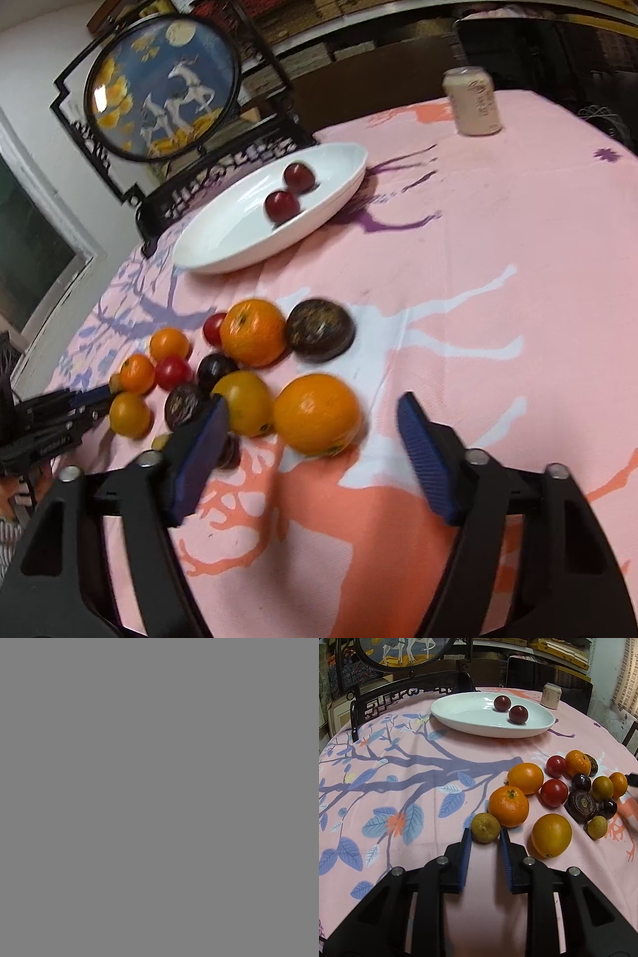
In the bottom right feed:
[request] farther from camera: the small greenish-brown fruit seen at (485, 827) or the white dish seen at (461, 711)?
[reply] white dish
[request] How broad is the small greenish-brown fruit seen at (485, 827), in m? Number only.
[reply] 0.024
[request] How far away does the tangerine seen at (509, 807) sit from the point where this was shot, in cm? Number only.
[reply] 12.1
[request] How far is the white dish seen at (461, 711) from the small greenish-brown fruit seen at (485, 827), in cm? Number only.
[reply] 28.4
